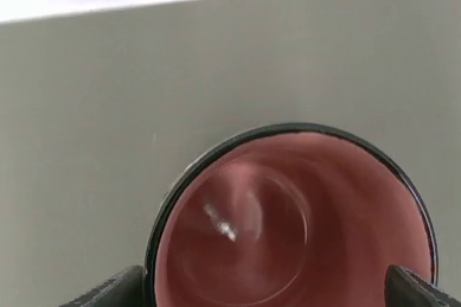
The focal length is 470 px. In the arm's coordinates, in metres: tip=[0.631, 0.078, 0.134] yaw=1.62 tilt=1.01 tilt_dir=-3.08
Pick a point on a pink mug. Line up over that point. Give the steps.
Pink mug: at (280, 231)
Spot straight below the gripper: (271, 275)
Gap right in the image ≈ 0.004 m
Gap up in the image ≈ 0.022 m
Image right, in the arm's axes = (cos(yaw), sin(yaw)) = (cos(1.62), sin(1.62)) = (-0.049, 0.999)
Image up, in the arm's axes = (-sin(yaw), cos(yaw)) = (-0.999, -0.049)
Move = gap right × image right + gap up × image up = 0.004 × (-0.049, 0.999) + 0.022 × (-0.999, -0.049) = (-0.022, 0.003) m
Target = tip + move = (0.631, 0.078) + (-0.022, 0.003) = (0.609, 0.081) m
Length of the move = √((-0.022)² + 0.003²) = 0.022 m
Lined up before moving (within 0.02 m)? 0.022 ≥ 0.02, so no
